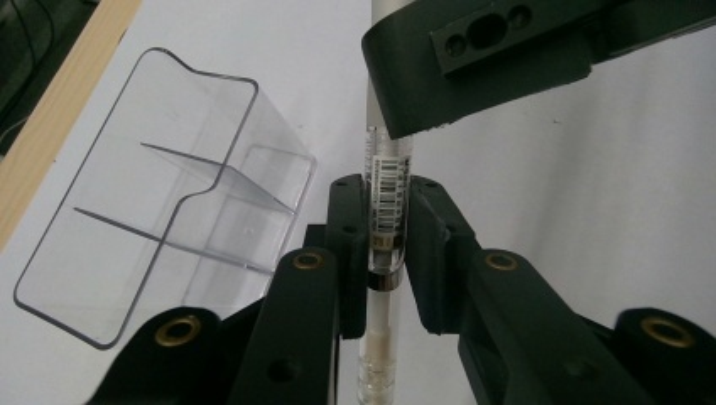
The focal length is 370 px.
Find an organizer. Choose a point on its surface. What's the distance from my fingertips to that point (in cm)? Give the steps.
Where the fingertips would meet: pixel (391, 209), depth ≈ 11.2 cm
Organizer: pixel (178, 210), depth ≈ 14.6 cm
Ahead = object depth - fingertip depth = 14.6 - 11.2 = 3.4 cm
Right of the fingertips ≈ -8.2 cm
Down from the fingertips ≈ 0.1 cm
Distance = √(ahead² + right² + down²) = √(3.4² + (-8.2)² + 0.1²) = 8.9 cm
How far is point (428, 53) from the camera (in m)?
0.068
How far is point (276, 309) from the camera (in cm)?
6.1
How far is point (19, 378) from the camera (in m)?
0.257
